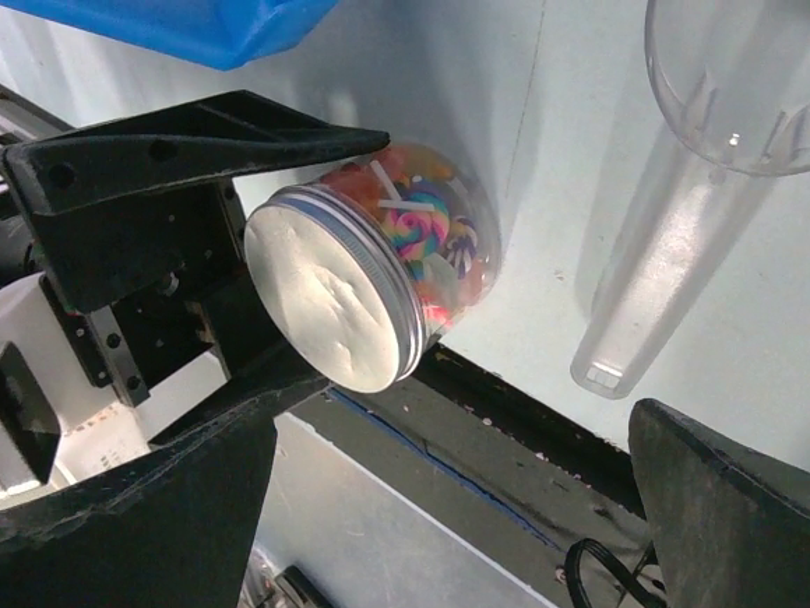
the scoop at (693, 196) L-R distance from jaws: Right by 8 cm.
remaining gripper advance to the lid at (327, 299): 7 cm.
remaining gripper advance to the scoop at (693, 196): 7 cm.
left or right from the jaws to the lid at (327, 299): Left.
